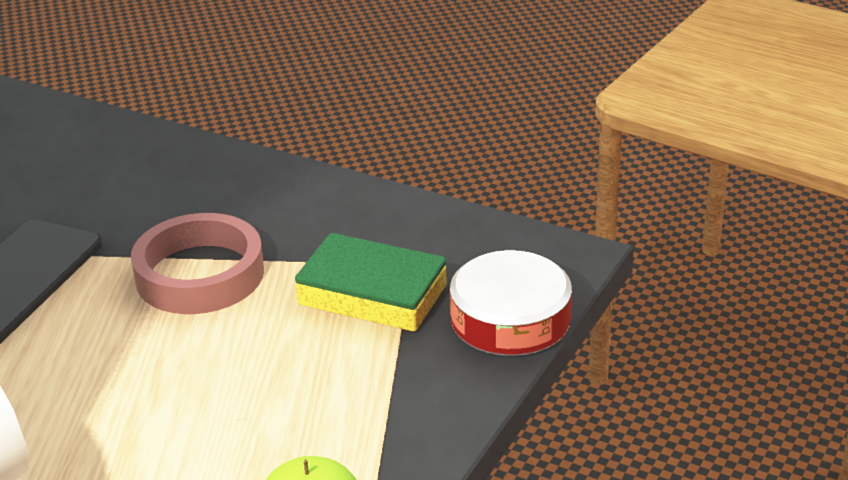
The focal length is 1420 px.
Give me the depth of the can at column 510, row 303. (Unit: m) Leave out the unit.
0.975
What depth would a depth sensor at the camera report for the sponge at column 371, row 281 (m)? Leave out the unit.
1.013
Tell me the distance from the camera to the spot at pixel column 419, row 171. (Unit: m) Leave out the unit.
2.552
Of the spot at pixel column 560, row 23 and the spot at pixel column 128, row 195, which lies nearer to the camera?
spot at pixel column 128, row 195
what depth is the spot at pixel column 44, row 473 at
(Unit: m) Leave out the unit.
0.900
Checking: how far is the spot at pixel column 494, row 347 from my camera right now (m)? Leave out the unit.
0.976
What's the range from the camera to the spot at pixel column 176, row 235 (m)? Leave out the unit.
1.088
